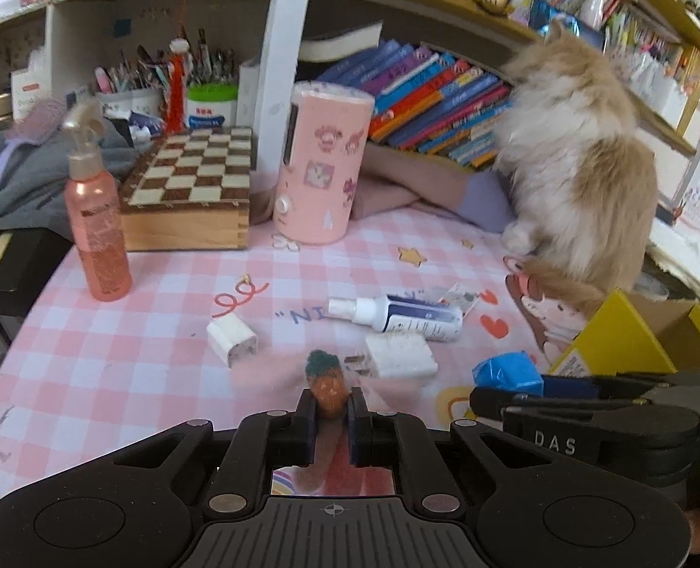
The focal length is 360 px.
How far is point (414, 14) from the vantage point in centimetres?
54.1

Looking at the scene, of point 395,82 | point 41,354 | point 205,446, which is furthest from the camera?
point 395,82

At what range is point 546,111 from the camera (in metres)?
0.369

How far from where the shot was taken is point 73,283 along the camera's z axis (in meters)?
0.277

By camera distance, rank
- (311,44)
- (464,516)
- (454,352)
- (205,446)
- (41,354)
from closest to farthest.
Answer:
(464,516), (205,446), (41,354), (454,352), (311,44)

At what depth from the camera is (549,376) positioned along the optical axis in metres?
0.209

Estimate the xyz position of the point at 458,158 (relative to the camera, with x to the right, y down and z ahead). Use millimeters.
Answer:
(207, -241, 645)

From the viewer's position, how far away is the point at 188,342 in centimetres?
26.3

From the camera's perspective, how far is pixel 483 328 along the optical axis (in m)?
0.355

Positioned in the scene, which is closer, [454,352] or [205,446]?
[205,446]

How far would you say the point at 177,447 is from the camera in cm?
7.2

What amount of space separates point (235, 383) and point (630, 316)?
0.312 metres

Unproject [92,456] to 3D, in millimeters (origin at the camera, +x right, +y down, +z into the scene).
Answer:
(-166, 109, 172)

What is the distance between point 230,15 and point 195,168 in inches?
17.45

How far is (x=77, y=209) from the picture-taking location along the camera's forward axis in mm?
212

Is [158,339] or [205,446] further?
[158,339]

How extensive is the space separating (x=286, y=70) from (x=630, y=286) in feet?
1.925

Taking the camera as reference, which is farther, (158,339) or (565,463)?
(158,339)

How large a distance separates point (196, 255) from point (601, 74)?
1.705ft

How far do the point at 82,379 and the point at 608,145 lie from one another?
23.58 inches

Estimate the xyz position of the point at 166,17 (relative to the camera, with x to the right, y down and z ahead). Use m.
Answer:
(-0.372, -0.571, 0.538)

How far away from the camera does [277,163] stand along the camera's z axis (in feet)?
1.625

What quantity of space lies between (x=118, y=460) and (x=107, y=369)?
0.205 metres
